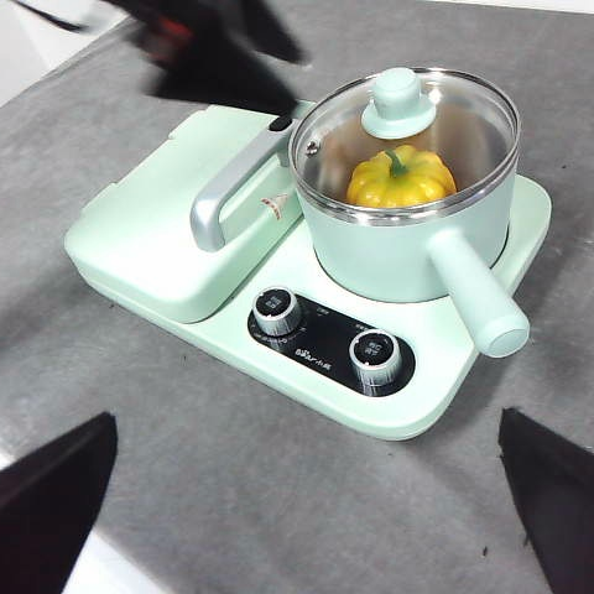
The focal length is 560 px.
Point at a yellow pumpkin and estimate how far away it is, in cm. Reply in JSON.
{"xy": [401, 178], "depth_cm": 41.4}
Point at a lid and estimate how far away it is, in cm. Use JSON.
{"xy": [401, 102], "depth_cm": 34.8}
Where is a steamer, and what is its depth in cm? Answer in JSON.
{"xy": [396, 254], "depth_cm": 36.6}
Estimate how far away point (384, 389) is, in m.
0.364
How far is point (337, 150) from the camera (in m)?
0.427
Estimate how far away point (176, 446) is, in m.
0.432
